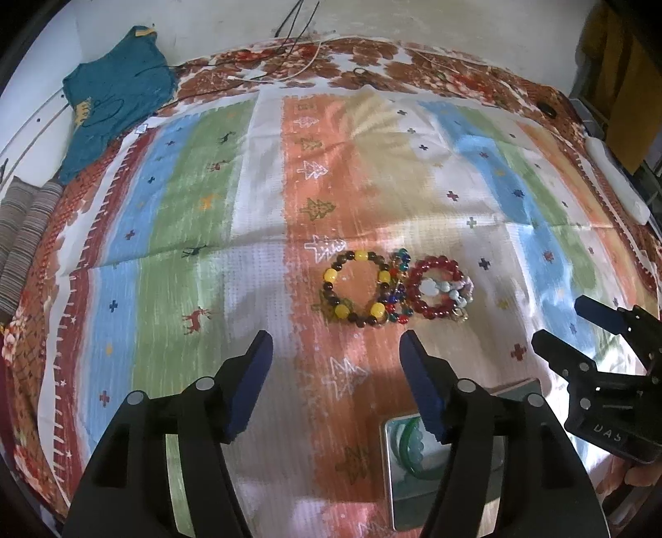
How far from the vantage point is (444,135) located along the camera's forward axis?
0.402m

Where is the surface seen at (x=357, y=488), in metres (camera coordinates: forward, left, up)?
(0.159, -0.019, -0.183)

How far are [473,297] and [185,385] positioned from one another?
310 mm

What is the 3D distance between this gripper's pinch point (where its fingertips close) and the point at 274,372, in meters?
0.103

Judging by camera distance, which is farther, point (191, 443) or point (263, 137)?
point (263, 137)

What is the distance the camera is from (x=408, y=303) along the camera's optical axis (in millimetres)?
249

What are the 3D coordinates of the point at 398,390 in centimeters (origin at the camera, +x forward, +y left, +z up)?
(20.8, -5.7, -10.6)

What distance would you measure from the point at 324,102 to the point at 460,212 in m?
0.349

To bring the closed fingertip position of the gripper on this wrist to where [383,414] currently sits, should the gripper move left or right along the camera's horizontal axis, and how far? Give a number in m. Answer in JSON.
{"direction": "right", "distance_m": 0.043}

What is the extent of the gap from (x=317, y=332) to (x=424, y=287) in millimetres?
119

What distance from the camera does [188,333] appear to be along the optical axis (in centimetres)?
21.5

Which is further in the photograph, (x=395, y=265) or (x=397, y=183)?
(x=397, y=183)

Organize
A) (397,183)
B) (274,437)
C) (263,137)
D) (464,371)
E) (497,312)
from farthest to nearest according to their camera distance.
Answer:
(263,137) → (397,183) → (497,312) → (464,371) → (274,437)

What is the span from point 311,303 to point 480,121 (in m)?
0.592

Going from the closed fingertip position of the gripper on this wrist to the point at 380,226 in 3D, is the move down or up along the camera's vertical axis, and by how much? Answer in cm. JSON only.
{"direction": "up", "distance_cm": 8.7}

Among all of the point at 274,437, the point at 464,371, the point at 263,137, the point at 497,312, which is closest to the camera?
the point at 274,437

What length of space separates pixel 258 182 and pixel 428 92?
0.537 metres

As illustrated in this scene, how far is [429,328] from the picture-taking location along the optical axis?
9.35 inches

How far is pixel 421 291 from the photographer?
0.841ft

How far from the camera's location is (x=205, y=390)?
6.8 centimetres

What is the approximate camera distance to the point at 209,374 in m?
0.197

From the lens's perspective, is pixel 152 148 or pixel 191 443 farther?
pixel 152 148

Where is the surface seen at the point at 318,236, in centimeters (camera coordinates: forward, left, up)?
(27.0, 1.8, 3.9)

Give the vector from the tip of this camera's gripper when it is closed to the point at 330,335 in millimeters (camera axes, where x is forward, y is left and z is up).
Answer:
(96, 4, -22)

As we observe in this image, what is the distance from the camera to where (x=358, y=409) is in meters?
0.197

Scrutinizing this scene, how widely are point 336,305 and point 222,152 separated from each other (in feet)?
1.005

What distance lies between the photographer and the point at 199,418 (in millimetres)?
56
